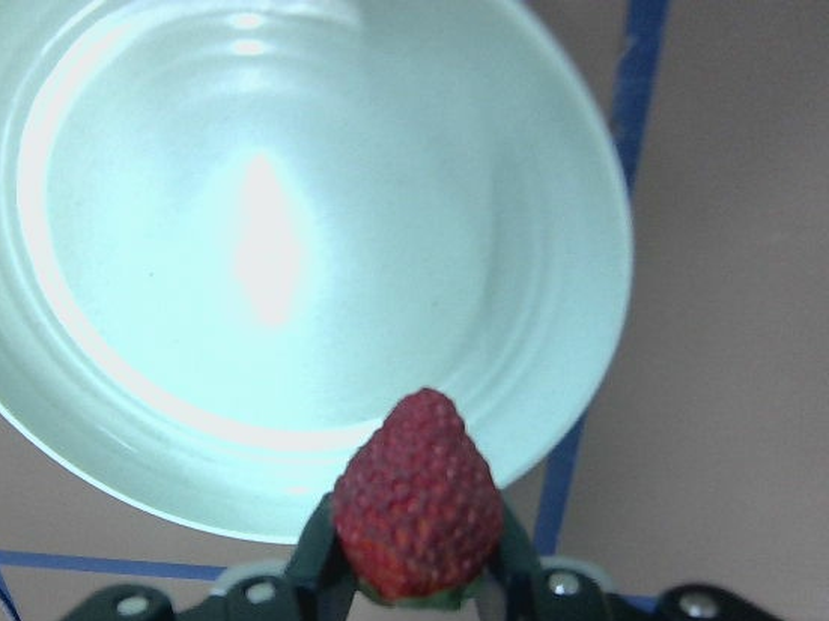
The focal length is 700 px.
direction to move the plate @ (205, 229) to reach the strawberry @ (416, 499), left or right: right
the plate @ (205, 229) is the destination; in depth from the camera, the strawberry @ (416, 499) goes farther
Vertical direction of the plate @ (205, 229) from the strawberry @ (416, 499) in the frame: up
